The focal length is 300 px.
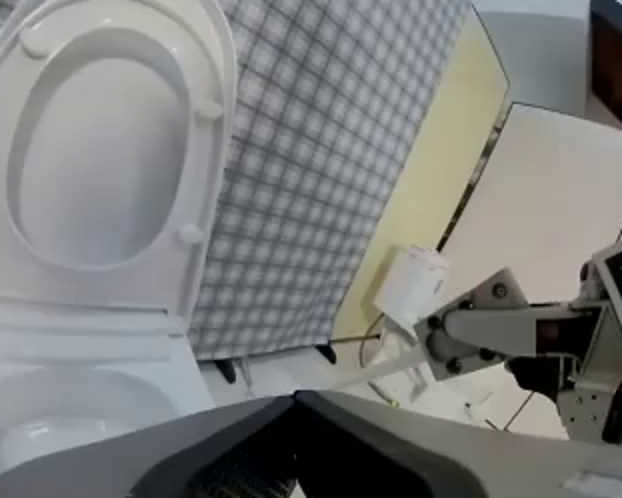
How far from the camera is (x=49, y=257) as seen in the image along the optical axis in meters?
0.301

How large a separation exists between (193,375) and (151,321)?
0.108m

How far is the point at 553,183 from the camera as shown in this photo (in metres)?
1.482

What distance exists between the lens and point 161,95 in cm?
39.1

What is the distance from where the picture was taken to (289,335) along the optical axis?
1.203 m

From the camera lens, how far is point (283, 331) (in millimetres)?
1164

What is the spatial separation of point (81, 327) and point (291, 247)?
0.699m

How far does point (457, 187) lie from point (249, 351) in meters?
1.348

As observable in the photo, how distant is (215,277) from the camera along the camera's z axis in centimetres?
84.5

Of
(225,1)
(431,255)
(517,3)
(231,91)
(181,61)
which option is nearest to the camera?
(181,61)

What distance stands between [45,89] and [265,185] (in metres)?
0.582

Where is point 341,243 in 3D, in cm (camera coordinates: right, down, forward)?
(11.4, -2.2, 114.5)

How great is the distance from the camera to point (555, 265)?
1.449m

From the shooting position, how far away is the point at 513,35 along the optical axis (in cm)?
178.3

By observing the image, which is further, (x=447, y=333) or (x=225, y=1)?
(x=225, y=1)

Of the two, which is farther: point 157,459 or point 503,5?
point 503,5

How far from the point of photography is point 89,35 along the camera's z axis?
0.263m

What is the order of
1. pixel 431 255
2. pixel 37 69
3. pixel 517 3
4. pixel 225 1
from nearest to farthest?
pixel 37 69 → pixel 225 1 → pixel 431 255 → pixel 517 3

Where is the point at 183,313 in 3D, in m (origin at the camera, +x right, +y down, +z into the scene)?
(-0.214, 0.110, 0.477)

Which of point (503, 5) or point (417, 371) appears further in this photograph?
point (503, 5)

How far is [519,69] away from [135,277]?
10.147 ft

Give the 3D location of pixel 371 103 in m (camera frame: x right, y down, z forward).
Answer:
(0.203, -0.478, 0.927)

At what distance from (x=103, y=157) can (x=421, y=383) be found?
1.388m
